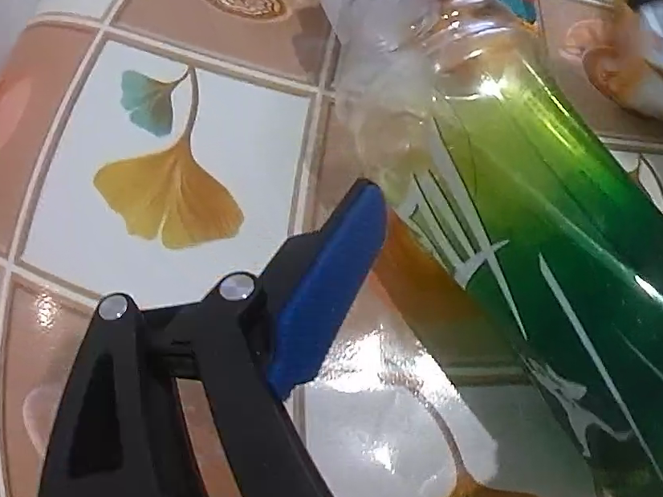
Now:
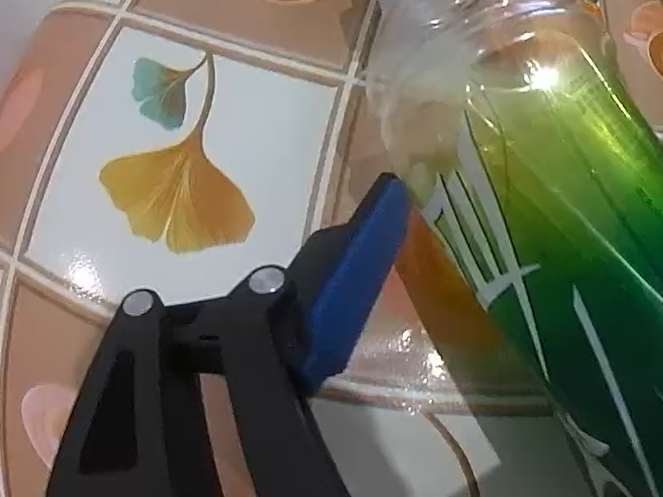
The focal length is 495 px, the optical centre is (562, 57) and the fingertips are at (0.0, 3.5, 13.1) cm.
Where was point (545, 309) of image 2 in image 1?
[516, 277]
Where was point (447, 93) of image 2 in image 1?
[413, 103]
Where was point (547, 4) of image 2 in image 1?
[492, 24]
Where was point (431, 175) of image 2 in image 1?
[404, 176]
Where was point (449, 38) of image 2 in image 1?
[409, 57]
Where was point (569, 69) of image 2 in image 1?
[517, 79]
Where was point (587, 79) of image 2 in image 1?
[534, 89]
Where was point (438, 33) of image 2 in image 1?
[398, 52]
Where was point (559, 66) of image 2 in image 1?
[508, 77]
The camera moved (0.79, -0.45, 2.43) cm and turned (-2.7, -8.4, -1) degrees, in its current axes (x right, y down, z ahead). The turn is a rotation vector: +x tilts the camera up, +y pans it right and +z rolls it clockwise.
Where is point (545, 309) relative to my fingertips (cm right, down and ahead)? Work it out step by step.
Match in image 1: (516, 277)
Lens distortion: too large to triangulate
Depth ≈ 9.3 cm
Right of the camera ≈ -0.4 cm
Down from the camera ≈ 5.2 cm
Offset = (right, down, depth) − fingertips = (-0.4, 5.2, 9.3) − (0.0, 3.5, 13.1) = (-0.4, 1.7, -3.8) cm
Would closing now pinch that exact spot? maybe
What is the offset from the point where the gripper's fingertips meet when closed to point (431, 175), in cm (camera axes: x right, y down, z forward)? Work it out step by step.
Match in image 1: (404, 176)
Lens distortion: small
Without the rotation = (404, 176) rotated by (2.7, 8.4, 1) degrees = (480, 146)
Shift in x = 480 − 431 = 49 px
Pixels from centre = 480 − 562 = -82 px
Depth = (focal length × move right − pixels from centre × move ahead) ÷ shift = (495 × 0.79 − (-82) × 2.43) ÷ 49 = (391.05 − (-199.26)) ÷ 49 = 590.31 ÷ 49 = 12.0 cm
Right of the camera ≈ -3.3 cm
Down from the camera ≈ 3.0 cm
Offset = (right, down, depth) − fingertips = (-3.3, 3.0, 12.0) − (0.0, 3.5, 13.1) = (-3.3, -0.5, -1.1) cm
Would closing now pinch that exact spot? maybe
